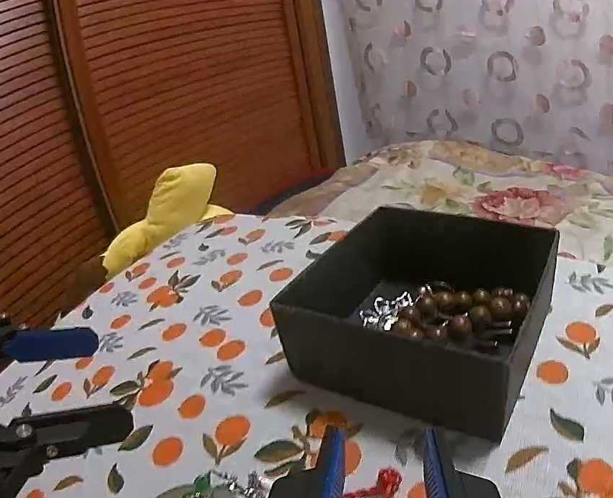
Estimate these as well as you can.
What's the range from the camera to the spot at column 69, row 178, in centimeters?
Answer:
84
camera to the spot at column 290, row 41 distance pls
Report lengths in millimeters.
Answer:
1261
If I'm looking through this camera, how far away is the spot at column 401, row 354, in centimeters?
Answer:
19
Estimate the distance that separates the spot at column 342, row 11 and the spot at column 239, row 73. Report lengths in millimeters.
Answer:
1296
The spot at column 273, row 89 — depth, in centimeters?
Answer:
124
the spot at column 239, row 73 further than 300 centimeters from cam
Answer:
No.
